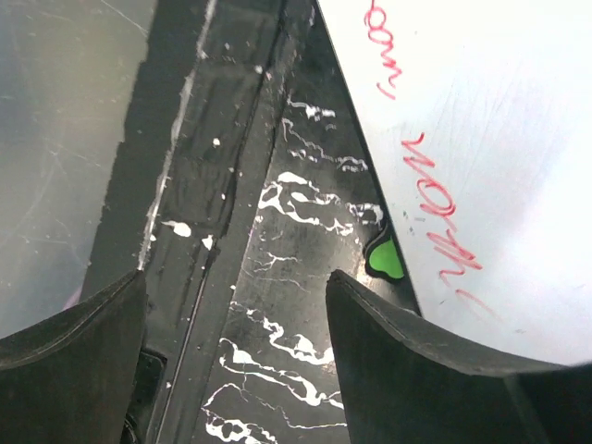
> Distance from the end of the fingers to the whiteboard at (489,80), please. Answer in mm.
149
